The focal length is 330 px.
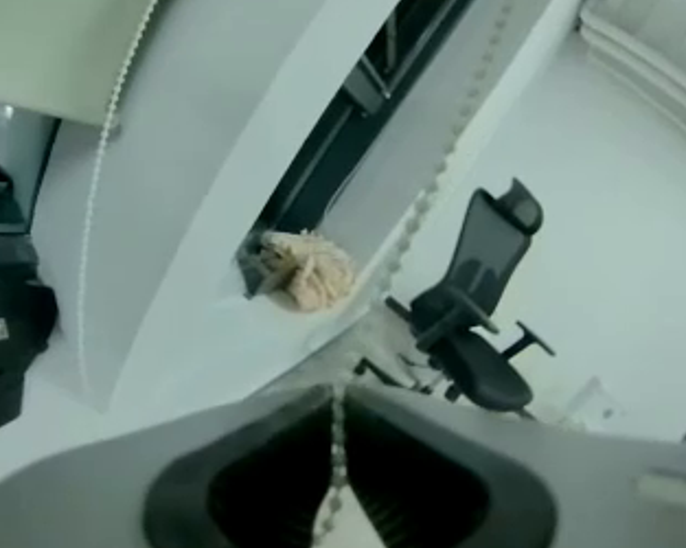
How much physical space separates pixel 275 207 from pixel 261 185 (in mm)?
802

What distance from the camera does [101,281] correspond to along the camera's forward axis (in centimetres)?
32.0

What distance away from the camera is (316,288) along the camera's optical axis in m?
0.862

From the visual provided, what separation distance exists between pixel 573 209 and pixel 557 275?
446 mm

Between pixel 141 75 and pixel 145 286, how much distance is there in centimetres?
21.7

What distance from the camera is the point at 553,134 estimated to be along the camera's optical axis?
1853mm

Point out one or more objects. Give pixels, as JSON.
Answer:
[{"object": "chain", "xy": [437, 185]}]

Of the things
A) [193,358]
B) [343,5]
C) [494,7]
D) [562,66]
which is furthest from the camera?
[562,66]

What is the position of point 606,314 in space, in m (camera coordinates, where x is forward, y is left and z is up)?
(1.944, -1.785, -0.326)

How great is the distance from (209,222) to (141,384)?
26.2 cm

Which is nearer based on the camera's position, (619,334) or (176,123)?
(176,123)

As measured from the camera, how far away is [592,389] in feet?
6.719

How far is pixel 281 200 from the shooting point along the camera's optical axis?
3.466ft

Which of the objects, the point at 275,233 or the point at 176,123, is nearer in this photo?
the point at 176,123

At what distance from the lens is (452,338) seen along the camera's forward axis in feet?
3.698

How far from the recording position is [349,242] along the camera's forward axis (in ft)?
3.342

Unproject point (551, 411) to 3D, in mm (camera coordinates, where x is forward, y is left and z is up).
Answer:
(2177, -1520, -1041)

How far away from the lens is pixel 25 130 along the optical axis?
1.301ft
